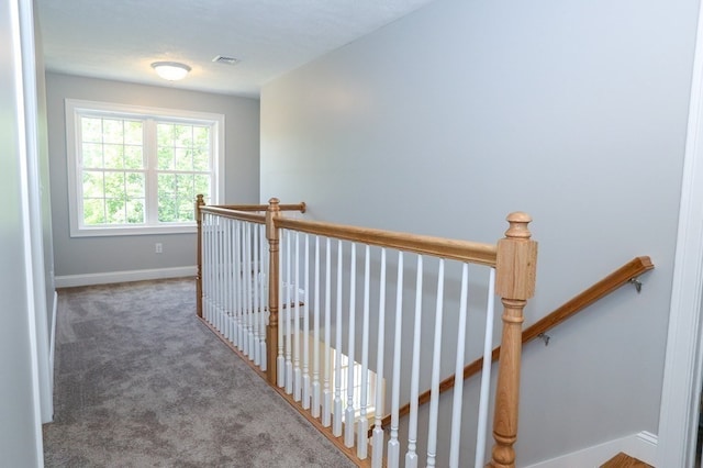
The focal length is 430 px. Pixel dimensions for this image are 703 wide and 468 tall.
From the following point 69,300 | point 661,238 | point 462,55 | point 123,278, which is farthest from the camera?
point 123,278

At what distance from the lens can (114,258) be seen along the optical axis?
5223 millimetres

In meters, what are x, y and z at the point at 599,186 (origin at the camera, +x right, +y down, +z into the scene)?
(1.13, -0.22, 1.97)

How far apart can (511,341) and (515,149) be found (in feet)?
4.58

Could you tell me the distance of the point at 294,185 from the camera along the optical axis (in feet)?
15.1

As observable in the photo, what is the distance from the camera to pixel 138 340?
3.25 m

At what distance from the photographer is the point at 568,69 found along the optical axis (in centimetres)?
209

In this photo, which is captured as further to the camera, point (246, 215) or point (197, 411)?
point (246, 215)

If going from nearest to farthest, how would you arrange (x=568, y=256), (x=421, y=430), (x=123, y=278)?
(x=568, y=256) < (x=421, y=430) < (x=123, y=278)

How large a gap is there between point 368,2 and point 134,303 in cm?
347

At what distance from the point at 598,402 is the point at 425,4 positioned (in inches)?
100

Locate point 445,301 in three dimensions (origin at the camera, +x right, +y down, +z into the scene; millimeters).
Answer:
(598, 430, 2736)

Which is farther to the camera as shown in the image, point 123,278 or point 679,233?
point 123,278

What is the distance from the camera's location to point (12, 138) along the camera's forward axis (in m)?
1.05

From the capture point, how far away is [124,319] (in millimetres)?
3762

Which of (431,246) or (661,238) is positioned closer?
(431,246)

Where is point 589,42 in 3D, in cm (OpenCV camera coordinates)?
(111, -89, 200)

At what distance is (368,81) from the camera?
11.3ft

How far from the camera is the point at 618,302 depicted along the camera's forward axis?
191 cm

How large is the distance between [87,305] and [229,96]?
10.3ft

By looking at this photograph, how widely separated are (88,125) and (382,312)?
4897 mm

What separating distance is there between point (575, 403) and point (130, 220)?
5.14m

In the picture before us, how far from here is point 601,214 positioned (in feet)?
6.44
